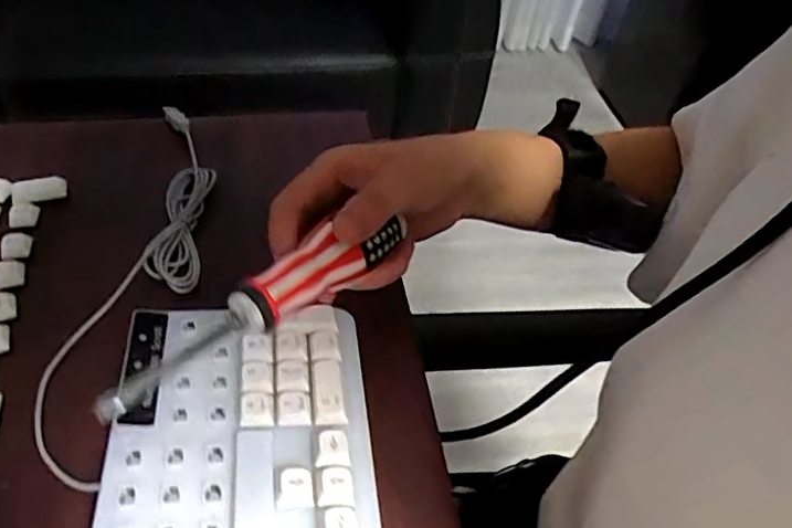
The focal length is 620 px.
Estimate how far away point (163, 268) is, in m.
0.371
